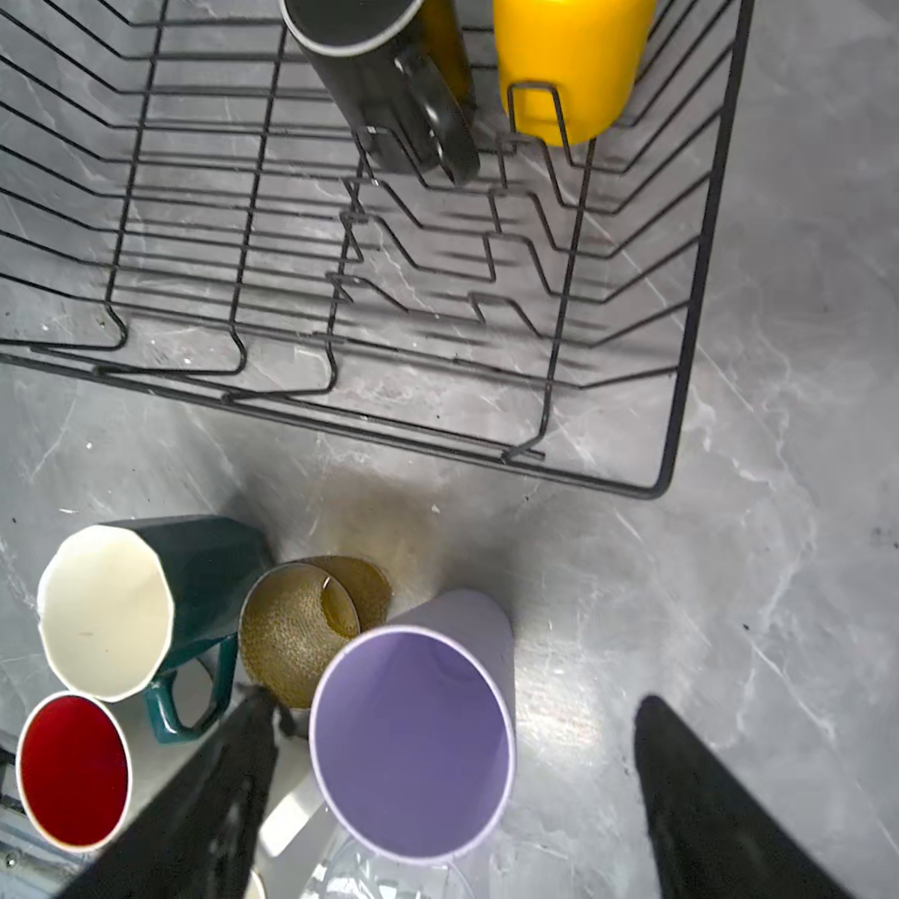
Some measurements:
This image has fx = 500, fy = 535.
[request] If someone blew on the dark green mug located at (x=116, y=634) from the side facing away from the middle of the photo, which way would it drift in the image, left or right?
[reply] right
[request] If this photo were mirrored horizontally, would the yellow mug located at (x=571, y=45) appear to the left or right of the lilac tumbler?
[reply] left
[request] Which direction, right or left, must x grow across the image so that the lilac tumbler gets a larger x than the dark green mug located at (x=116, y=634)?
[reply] right
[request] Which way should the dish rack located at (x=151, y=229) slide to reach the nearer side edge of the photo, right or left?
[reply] left
